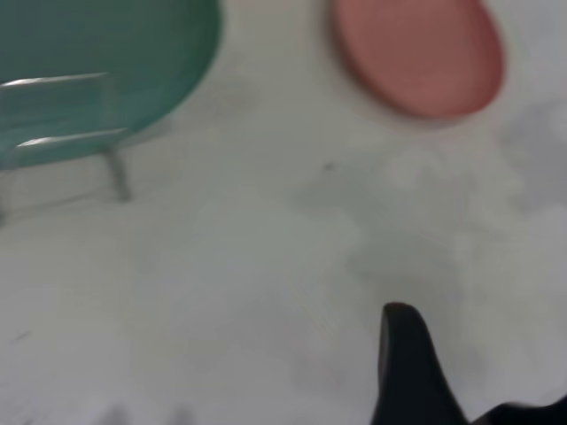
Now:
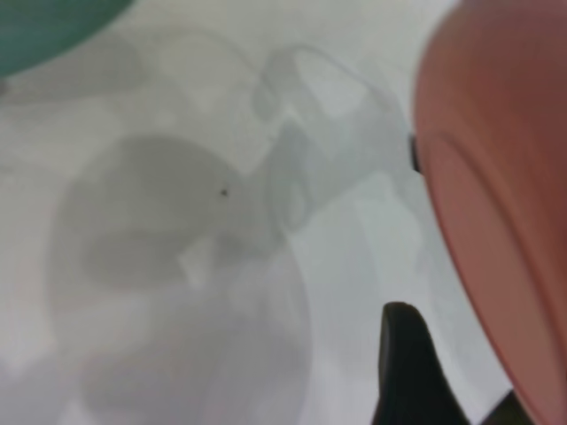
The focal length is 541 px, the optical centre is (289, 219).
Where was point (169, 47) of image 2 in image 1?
[247, 163]
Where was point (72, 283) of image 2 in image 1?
[210, 311]
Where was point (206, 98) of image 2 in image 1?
[276, 187]
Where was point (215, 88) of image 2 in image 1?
[281, 180]
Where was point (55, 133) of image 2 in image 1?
[189, 227]
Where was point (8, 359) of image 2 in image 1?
[181, 356]
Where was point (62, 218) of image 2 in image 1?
[199, 274]
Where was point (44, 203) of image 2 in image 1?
[189, 267]
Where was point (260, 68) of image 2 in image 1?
[310, 159]
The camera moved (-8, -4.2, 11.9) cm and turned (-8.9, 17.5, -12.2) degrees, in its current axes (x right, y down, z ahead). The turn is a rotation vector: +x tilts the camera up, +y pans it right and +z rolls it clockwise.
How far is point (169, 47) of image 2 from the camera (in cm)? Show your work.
Same point in image 1: (247, 163)
Lens distortion: small
Corrected for the turn = (247, 163) rotated by (8.9, -17.5, 12.2) degrees = (92, 41)
Disparity in x = 92 - 169 = -77 px
Pixels from centre = 92 - 289 = -197 px
Depth = (focal length × move right - pixels from centre × move ahead) / disparity = (541 × (-8) - (-197) × 11.9) / (-77) = (-4328 - (-2344.3)) / (-77) = -1983.7 / (-77) = 25.8 cm
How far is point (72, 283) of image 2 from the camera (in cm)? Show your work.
Same point in image 1: (210, 311)
Lens distortion: small
Corrected for the turn = (210, 311) rotated by (8.9, -17.5, 12.2) degrees = (20, 192)
Disparity in y = 192 - 283 = -91 px
Pixels from centre = 192 - 219 = -27 px
Depth = (focal length × move down - pixels from centre × move ahead) / disparity = (541 × (-4.2) - (-27) × 11.9) / (-91) = (-2272.2 - (-321.3)) / (-91) = -1950.9 / (-91) = 21.4 cm
